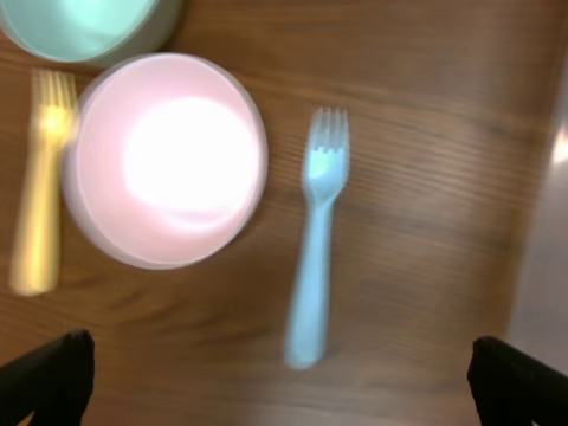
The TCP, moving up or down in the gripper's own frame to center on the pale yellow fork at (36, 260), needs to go 8.3cm down.
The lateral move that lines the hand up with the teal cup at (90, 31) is 13.9cm left.
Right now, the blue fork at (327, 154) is 16.3cm from the gripper tips.
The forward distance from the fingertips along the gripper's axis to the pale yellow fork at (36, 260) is 16.6cm.
